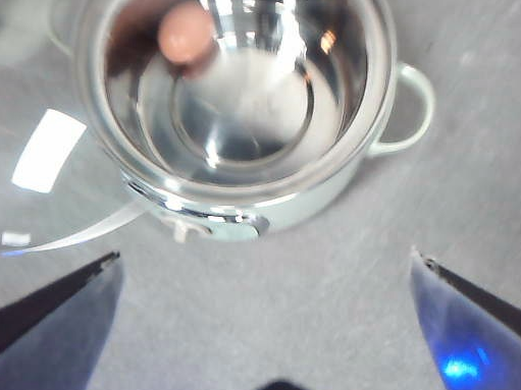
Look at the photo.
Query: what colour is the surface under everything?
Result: Grey
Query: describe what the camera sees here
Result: A shiny metal pot with a brownish-orange egg-like object in it sits on a grey surface, with gripper fingers showing at the lower left and right edges.
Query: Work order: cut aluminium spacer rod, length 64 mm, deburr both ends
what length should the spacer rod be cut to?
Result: The spacer rod should be cut to 64 mm.
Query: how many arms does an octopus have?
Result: Eight
Query: Estimate how far from the lens the reddish-brown egg at [187, 32] is. [inches]
Result: ~15.6 inches.
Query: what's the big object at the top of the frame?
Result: It's a shiny metal pot with pale handles.
Query: Determine the physical width of the reddish-brown egg at [187, 32]. [inches]
Result: ~2.2 inches.
